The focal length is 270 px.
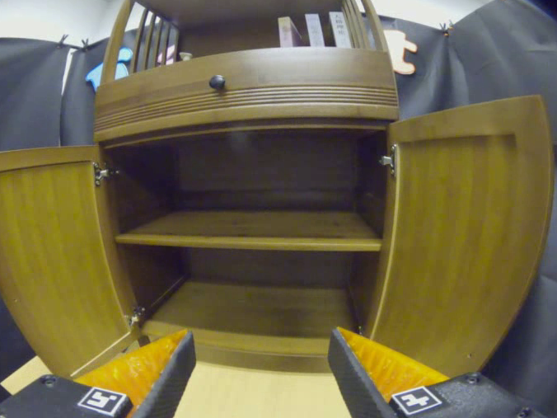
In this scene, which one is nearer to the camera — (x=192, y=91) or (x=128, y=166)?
(x=192, y=91)

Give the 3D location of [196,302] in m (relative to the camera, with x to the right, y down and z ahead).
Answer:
(-0.240, 0.311, 0.701)

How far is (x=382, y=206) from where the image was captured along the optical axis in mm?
451

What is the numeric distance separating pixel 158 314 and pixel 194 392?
277mm

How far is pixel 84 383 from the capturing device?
62mm

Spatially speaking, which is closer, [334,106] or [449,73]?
[334,106]

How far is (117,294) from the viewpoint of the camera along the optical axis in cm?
49.3

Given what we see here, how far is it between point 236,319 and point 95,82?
4.344 feet

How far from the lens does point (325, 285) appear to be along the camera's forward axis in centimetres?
80.4

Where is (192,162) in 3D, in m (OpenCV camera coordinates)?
(-0.268, -0.173, 0.790)

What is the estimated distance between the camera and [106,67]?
1.412ft

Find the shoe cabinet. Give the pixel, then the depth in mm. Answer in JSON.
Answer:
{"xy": [245, 86], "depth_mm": 397}

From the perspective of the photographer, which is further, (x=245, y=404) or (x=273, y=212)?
(x=273, y=212)

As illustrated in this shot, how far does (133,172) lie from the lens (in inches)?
22.72

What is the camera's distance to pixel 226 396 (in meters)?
0.43

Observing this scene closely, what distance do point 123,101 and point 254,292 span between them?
0.69 meters

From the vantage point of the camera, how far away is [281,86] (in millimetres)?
390

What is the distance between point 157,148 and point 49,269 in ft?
1.59
